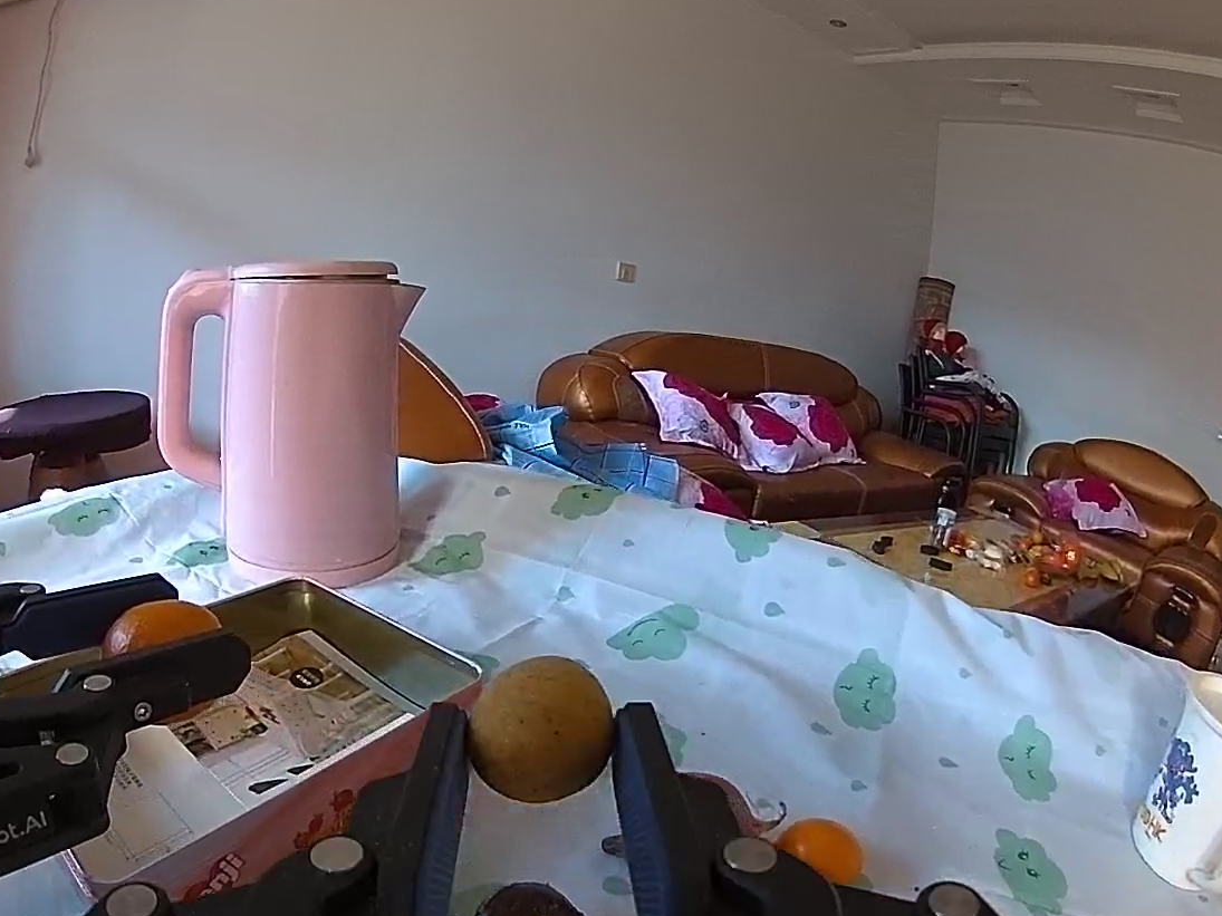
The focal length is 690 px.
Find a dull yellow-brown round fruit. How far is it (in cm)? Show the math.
Location: (541, 722)
Opposite edges: (539, 657), (539, 802)
Size in the image = 802 - 657 = 145 px
True size ≈ 2.5 cm
Depth = focal length × true size / size in the image = 690 × 2.5 / 145 = 11.9 cm
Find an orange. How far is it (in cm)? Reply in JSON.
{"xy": [827, 848], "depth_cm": 23.7}
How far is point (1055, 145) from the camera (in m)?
2.81
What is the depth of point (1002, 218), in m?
3.31
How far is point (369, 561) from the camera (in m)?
0.49
